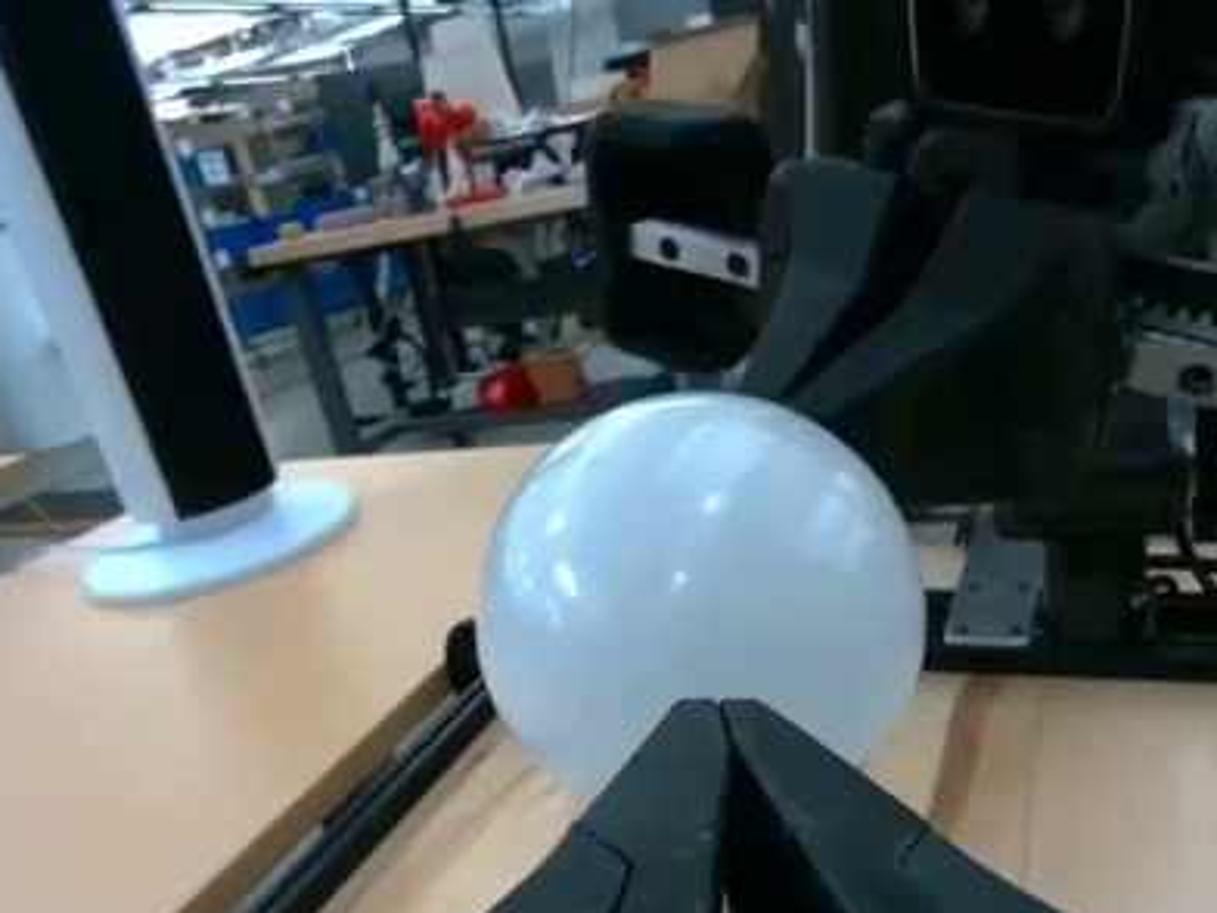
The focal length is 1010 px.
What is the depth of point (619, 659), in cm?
12.6
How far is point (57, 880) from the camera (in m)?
0.585
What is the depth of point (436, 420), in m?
2.962
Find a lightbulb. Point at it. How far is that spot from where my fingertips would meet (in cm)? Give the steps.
Where the fingertips would meet: pixel (723, 743), depth ≈ 11.0 cm
Lightbulb: pixel (700, 563), depth ≈ 12.5 cm
Ahead = object depth - fingertip depth = 12.5 - 11.0 = 1.5 cm
Right of the fingertips ≈ -0.1 cm
Down from the fingertips ≈ -2.0 cm
Total distance = √(ahead² + right² + down²) = √(1.5² + (-0.1)² + (-2.0)²) = 2.5 cm
